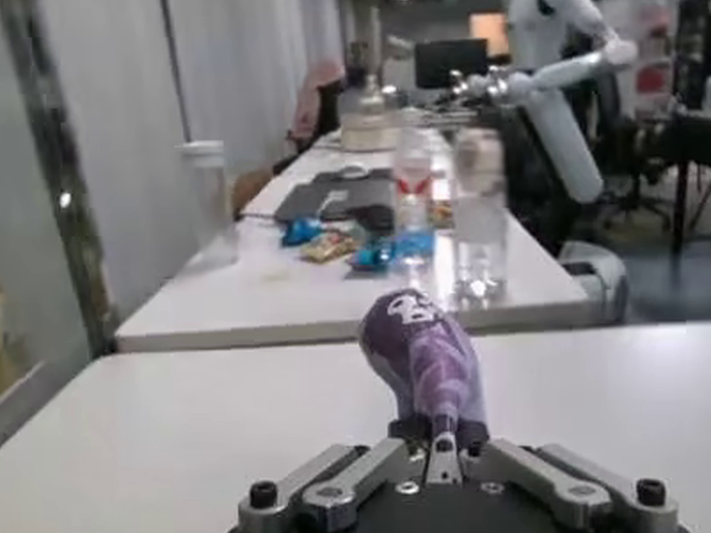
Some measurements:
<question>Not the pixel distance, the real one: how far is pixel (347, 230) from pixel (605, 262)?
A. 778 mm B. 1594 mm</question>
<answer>B. 1594 mm</answer>
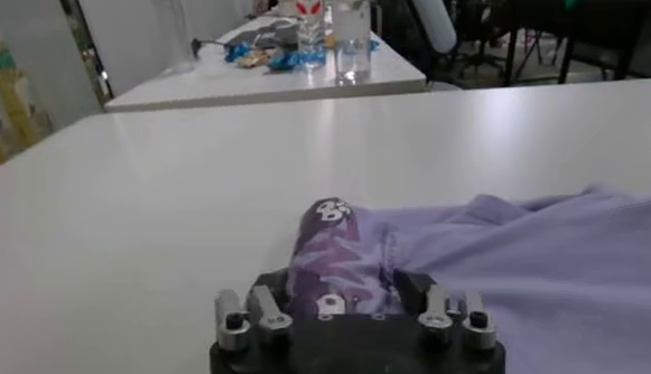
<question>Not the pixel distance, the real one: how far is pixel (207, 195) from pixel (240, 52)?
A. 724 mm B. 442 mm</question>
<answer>A. 724 mm</answer>
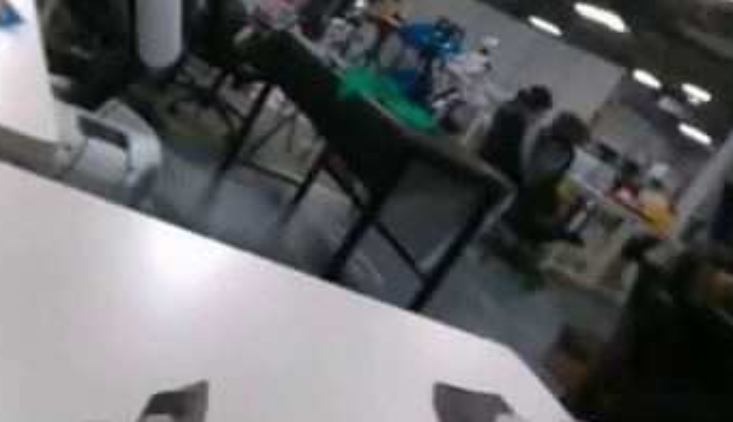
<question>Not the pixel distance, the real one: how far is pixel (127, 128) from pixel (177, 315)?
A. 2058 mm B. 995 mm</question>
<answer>A. 2058 mm</answer>
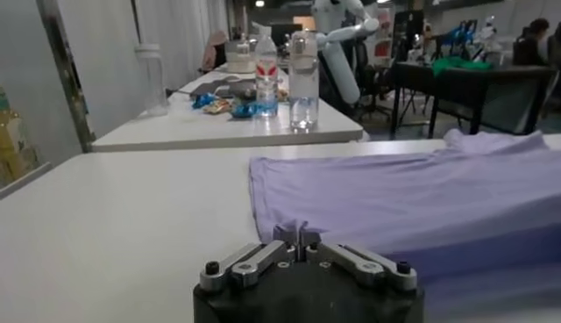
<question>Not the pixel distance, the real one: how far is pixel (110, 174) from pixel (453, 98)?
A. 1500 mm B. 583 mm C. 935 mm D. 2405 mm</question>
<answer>D. 2405 mm</answer>
